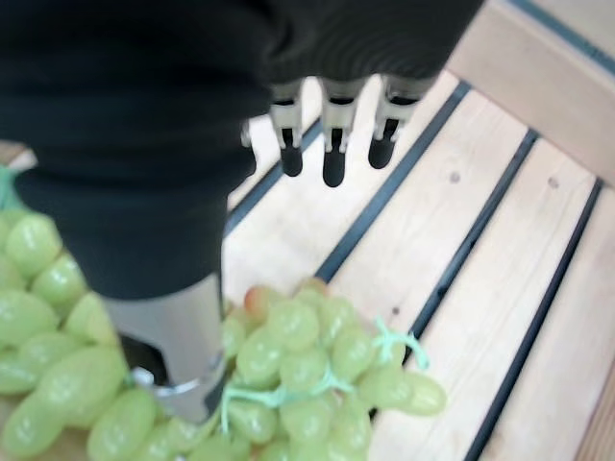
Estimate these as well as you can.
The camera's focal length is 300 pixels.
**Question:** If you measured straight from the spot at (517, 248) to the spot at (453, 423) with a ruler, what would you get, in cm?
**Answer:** They're about 13.3 cm apart.

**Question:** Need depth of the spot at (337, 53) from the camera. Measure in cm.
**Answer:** Estimated at 6.4 cm.

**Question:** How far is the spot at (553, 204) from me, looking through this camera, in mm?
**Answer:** The spot at (553, 204) sits about 238 mm away.

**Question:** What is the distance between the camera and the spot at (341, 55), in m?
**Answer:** The camera is 0.064 m from the spot at (341, 55).

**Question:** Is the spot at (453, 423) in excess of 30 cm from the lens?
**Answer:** No

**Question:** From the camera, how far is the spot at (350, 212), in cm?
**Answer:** The depth is 22.2 cm.

